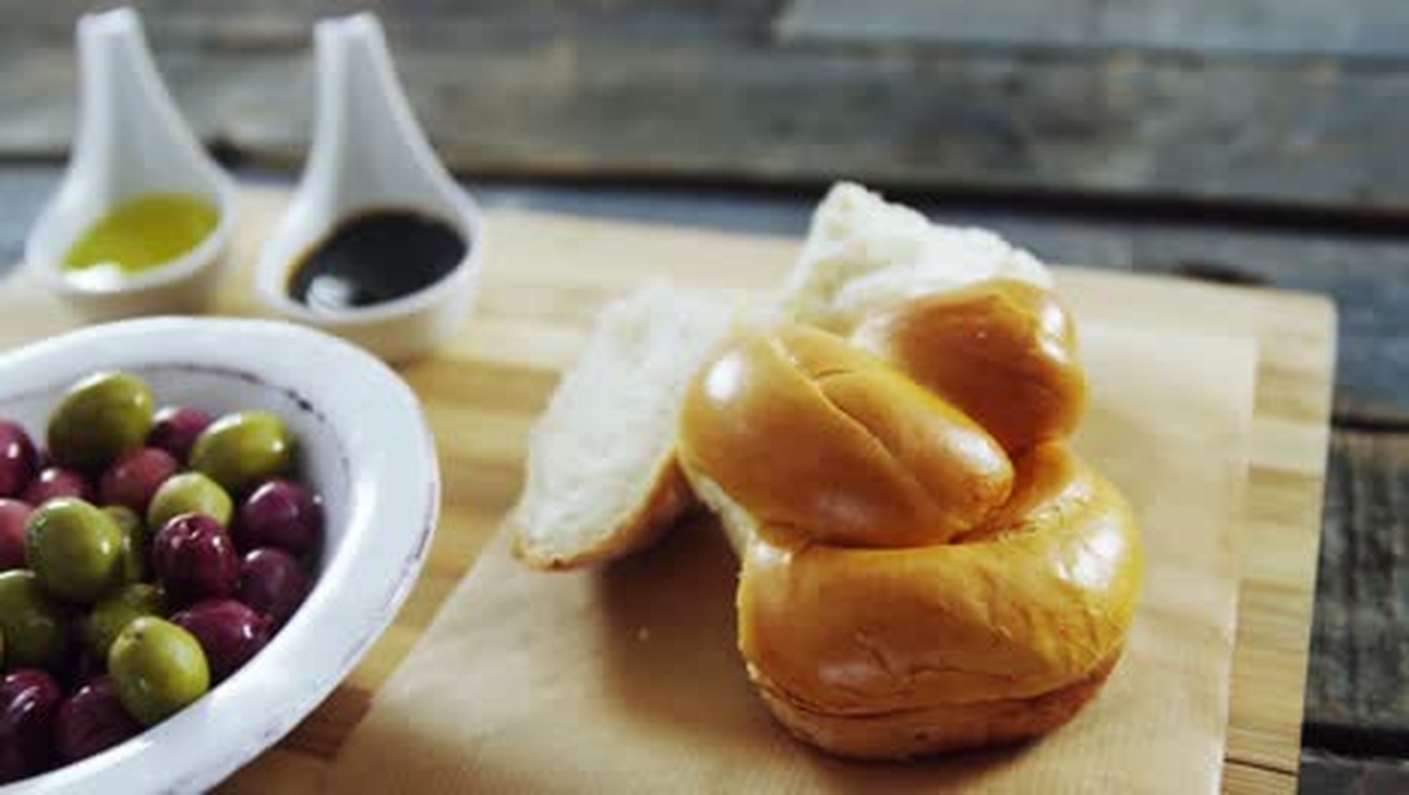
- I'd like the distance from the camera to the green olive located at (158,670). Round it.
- 45 centimeters
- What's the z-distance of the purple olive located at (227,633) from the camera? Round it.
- 46 centimeters
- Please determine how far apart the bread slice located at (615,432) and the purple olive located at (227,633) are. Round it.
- 12 centimeters
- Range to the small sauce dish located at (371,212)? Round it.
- 65 centimeters
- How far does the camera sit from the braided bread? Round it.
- 46 centimeters
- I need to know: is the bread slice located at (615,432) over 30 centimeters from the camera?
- Yep
